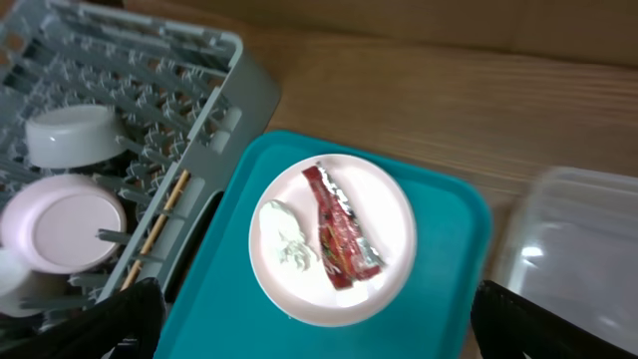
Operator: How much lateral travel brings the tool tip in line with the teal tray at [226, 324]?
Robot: left by 106 mm
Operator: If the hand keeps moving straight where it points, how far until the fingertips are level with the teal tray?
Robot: 200 mm
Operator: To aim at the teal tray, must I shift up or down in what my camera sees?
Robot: down
